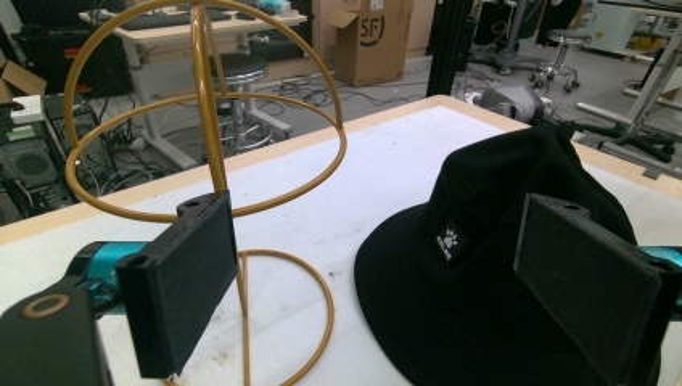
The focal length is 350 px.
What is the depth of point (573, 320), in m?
0.074
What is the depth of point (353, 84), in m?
2.762
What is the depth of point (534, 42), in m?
3.732
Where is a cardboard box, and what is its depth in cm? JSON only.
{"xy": [372, 26], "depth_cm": 255.6}
